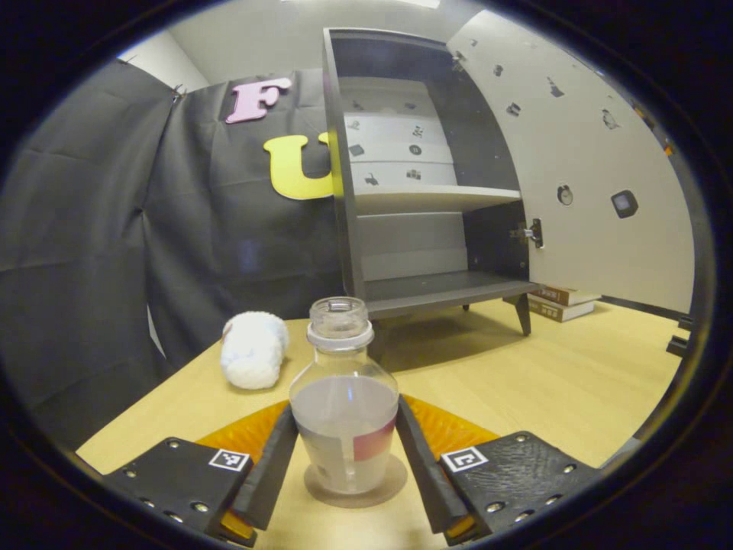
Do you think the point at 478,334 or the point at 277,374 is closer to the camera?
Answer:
point at 277,374
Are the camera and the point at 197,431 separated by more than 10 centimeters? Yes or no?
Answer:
Yes.
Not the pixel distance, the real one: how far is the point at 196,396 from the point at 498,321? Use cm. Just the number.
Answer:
72.4
